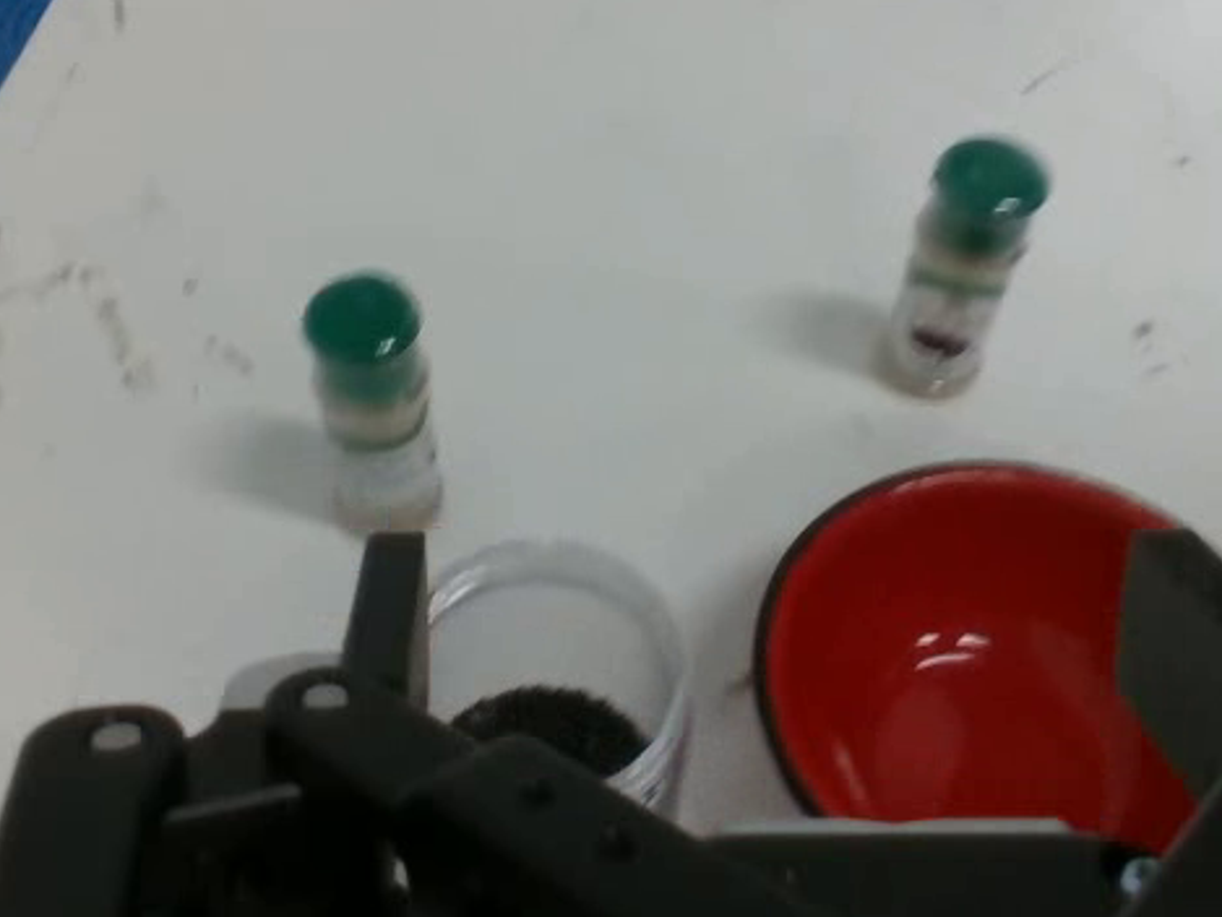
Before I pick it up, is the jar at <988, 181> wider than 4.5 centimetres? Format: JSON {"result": false}
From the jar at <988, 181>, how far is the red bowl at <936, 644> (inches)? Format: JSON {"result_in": 5.9}
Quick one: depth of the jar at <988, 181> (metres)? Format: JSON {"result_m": 0.509}
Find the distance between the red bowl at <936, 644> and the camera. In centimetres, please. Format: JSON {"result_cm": 50.3}
